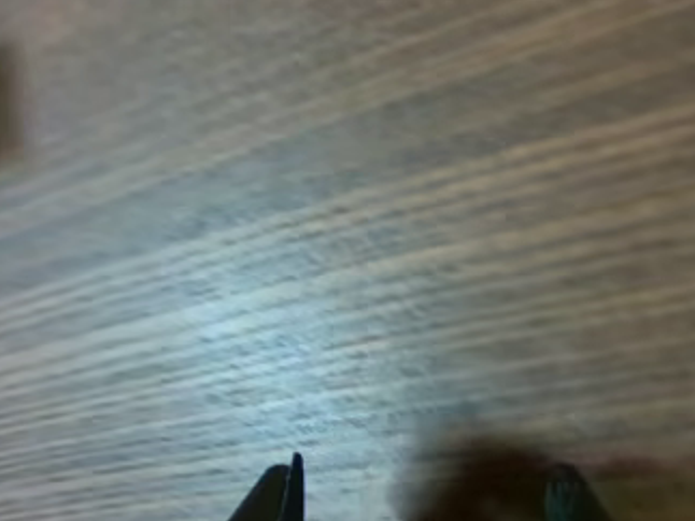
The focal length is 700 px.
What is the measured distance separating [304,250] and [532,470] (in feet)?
0.17

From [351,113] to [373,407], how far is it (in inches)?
1.97

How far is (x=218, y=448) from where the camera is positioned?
0.426 feet

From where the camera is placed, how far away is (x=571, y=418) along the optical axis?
0.10m

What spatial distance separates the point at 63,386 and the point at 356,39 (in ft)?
0.30

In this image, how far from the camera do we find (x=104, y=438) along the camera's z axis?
145 millimetres

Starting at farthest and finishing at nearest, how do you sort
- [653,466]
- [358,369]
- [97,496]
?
[97,496] → [358,369] → [653,466]

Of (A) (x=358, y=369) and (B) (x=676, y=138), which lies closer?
(B) (x=676, y=138)

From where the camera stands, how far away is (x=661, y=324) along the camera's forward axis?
92mm

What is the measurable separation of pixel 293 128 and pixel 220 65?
22 mm

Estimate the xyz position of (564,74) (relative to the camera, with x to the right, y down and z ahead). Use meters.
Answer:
(0.033, -0.028, 0.102)

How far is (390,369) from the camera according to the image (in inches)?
4.45

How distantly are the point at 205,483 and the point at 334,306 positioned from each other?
0.04m

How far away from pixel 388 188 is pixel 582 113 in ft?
0.11

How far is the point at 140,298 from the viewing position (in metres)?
0.14

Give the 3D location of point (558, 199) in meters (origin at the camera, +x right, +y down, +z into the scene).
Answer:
(0.031, -0.009, 0.101)

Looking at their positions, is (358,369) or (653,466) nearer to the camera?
(653,466)

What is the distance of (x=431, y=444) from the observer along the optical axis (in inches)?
4.26

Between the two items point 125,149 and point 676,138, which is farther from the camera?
point 125,149

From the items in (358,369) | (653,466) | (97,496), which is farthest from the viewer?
(97,496)

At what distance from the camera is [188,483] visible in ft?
0.43

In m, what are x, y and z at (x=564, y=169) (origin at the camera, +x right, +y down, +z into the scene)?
(0.032, -0.014, 0.100)

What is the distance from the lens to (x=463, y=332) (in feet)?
0.35
